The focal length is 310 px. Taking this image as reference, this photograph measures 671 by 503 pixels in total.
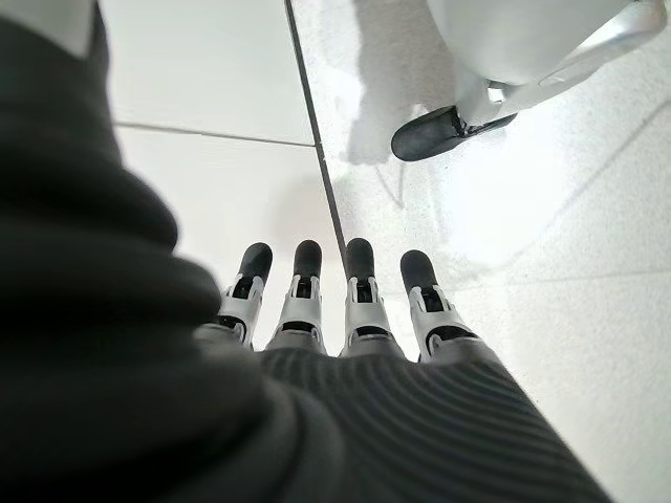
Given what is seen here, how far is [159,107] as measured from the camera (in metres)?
0.257

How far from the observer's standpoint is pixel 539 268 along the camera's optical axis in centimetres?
49.3

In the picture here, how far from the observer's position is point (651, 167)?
1.342 feet

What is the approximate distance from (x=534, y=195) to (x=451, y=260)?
155 millimetres

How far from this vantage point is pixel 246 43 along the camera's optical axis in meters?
0.375

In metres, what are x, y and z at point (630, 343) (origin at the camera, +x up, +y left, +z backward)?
(-0.137, -0.498, -0.465)

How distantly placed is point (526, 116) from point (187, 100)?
468mm

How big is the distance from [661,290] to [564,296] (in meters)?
0.120

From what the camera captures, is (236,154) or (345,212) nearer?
(236,154)

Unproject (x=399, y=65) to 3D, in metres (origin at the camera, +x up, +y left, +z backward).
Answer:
(0.306, -0.150, -0.502)

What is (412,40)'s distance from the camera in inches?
19.25

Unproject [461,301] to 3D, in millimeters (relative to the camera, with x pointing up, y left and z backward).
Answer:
(-83, -272, -548)

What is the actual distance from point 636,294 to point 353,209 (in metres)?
0.448

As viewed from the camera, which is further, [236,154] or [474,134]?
[474,134]

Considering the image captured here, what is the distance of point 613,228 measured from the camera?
1.458 feet

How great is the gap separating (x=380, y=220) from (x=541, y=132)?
0.877ft

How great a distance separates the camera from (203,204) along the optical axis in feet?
0.920

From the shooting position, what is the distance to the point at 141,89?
246 mm

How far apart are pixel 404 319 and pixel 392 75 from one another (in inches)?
16.82

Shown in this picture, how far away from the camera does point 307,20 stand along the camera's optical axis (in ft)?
1.756
